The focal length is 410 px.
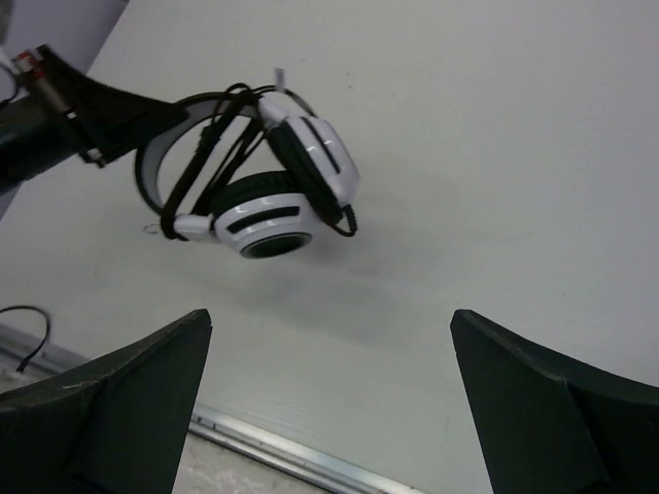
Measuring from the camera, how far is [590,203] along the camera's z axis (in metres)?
0.46

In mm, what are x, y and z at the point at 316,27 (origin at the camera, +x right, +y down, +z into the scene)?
(-30, -372, 672)

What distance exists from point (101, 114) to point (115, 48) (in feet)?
1.91

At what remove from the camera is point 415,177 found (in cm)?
52.6

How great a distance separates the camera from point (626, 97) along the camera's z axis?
49.2 centimetres

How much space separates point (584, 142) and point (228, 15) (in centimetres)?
63.9

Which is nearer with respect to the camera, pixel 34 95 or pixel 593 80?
pixel 34 95

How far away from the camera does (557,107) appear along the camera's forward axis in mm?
511

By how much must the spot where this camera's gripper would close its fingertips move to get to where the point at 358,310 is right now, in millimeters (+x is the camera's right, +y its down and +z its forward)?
(31, 49, 333)

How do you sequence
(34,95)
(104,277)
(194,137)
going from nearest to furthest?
(34,95), (104,277), (194,137)

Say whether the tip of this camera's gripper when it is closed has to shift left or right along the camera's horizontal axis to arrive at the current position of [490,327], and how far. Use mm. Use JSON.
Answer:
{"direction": "right", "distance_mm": 47}

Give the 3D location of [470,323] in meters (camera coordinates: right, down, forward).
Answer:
(0.043, 0.023, 0.128)

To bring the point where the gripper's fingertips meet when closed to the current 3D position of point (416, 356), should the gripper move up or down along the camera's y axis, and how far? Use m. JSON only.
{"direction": "down", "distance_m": 0.095}

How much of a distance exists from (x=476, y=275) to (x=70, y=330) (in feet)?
1.85

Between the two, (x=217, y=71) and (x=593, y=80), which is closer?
(x=593, y=80)

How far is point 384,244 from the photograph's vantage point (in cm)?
50.4

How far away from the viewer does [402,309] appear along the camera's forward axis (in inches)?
18.49

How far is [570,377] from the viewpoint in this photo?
8.0 cm

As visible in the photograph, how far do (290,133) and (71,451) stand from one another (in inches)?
11.03

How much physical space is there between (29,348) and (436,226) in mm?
603

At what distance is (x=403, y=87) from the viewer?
0.58m

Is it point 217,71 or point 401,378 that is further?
point 217,71

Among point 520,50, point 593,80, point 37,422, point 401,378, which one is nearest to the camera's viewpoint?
point 37,422

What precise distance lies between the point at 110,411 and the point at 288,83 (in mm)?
636

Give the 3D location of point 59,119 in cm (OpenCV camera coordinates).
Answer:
(-22.2, -10.5, 32.2)

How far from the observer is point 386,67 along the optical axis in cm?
60.4

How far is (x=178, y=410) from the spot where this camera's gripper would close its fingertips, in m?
0.06
